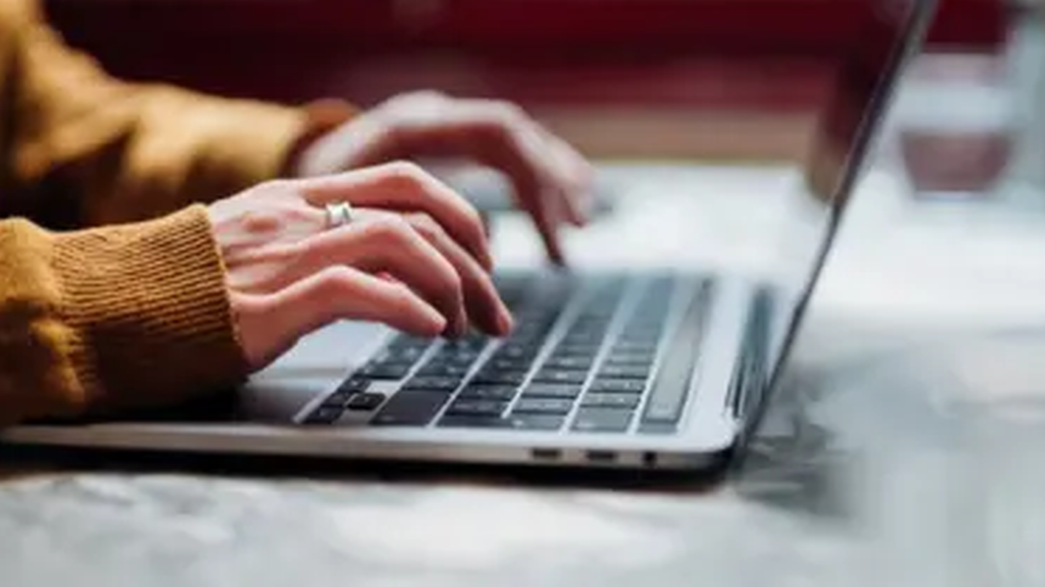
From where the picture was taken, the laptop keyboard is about 35.5in away.
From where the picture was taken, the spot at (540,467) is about 32.2in away.
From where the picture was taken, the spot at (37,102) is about 47.7in away.
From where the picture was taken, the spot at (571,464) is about 32.0in away.
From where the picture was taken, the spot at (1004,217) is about 47.5in away.
